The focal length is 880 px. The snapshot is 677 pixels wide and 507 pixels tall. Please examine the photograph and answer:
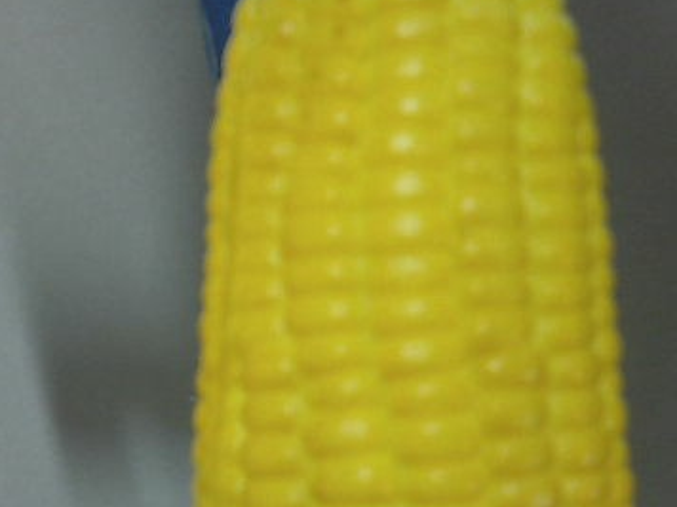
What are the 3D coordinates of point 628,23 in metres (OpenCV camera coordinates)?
(0.058, -0.046, 0.181)

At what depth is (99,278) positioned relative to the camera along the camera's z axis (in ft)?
0.616

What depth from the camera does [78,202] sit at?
0.184 m

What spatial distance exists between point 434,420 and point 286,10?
0.150 ft

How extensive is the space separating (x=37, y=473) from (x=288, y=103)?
137mm

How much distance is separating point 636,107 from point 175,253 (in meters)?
0.100

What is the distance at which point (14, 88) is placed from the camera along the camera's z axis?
0.590 feet

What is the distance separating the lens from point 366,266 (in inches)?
3.47

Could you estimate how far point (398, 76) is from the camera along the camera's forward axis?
90mm

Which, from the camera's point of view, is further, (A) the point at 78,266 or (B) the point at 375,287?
(A) the point at 78,266

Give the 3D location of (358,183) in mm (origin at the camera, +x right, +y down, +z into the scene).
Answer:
(2, -7, 89)

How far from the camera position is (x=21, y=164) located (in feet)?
0.599

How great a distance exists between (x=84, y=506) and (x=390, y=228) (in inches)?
5.48

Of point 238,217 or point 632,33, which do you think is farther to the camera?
point 632,33

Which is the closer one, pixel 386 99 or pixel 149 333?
pixel 386 99

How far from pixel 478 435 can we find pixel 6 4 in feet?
0.456

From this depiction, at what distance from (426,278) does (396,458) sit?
0.059 ft

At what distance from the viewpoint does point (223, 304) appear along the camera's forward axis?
0.094m

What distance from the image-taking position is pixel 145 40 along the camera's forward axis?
0.586ft

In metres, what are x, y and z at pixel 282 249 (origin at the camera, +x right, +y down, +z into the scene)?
(-0.006, 0.000, 0.091)

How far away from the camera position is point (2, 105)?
7.10 inches
